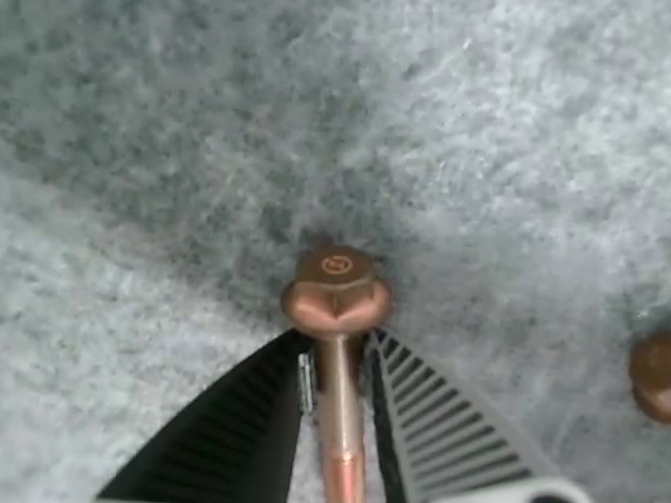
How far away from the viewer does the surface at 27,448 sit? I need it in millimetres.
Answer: 143 millimetres
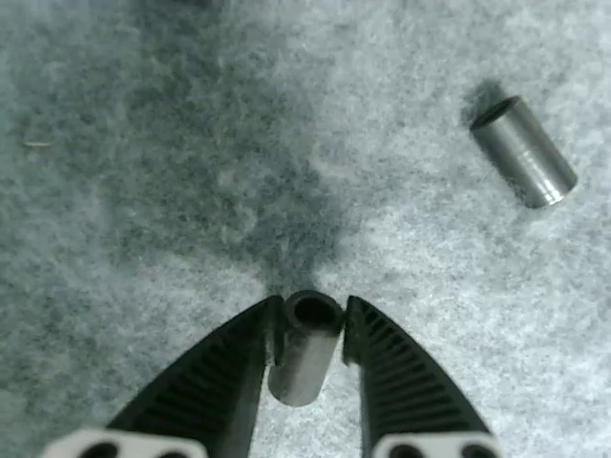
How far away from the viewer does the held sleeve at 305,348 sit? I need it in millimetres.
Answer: 119 millimetres
